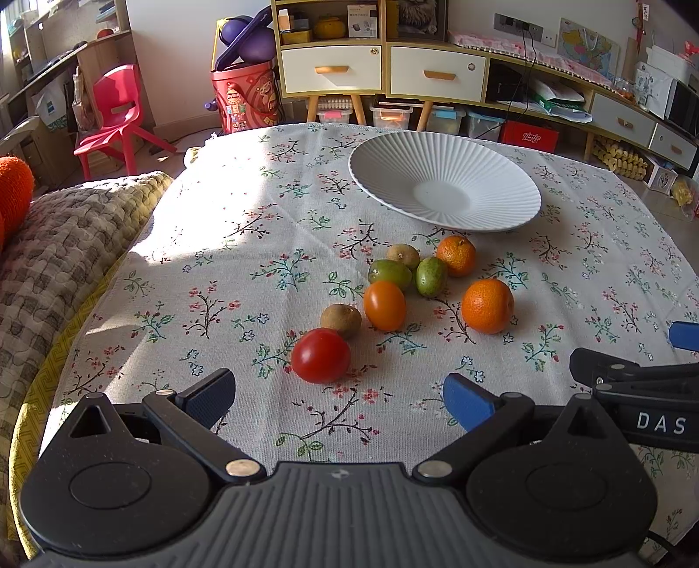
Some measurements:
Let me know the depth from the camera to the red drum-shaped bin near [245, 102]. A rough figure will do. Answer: 106cm.
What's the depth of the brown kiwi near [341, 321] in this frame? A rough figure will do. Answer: 22cm.
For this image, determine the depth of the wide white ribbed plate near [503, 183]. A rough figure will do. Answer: 33cm.
